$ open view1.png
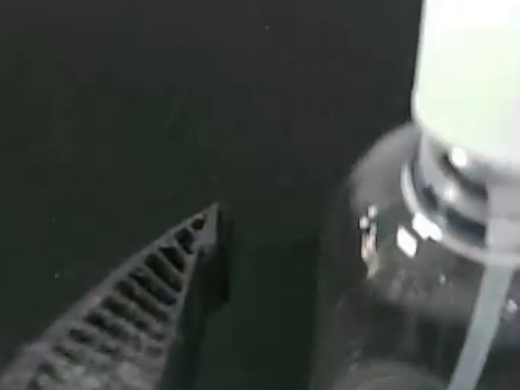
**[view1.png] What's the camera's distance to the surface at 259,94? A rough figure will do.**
Approx. 24 centimetres.

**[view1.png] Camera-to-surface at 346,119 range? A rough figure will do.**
Approx. 23 centimetres.

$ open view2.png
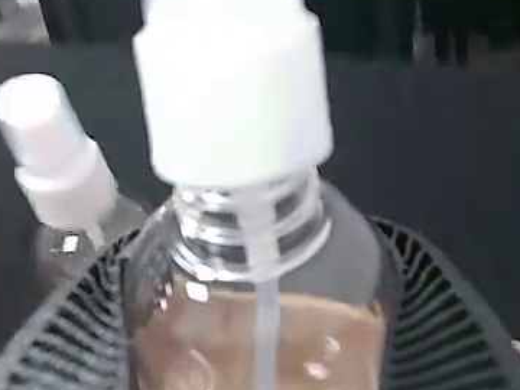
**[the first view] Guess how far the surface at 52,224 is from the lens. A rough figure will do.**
Approx. 20 centimetres.

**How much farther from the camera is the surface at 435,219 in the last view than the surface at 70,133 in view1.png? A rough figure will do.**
8 centimetres.

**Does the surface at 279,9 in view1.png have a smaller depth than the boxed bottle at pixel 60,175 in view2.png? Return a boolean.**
False

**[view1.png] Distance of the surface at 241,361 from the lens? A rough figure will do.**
Approx. 18 centimetres.

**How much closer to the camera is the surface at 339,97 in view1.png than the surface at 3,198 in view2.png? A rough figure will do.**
15 centimetres.

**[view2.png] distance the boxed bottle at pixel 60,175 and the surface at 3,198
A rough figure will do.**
Approx. 22 centimetres.

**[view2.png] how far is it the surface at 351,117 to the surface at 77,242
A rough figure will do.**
Approx. 21 centimetres.

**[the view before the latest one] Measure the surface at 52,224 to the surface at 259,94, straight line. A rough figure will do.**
Approx. 9 centimetres.

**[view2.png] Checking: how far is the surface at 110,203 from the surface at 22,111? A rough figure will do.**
Approx. 4 centimetres.

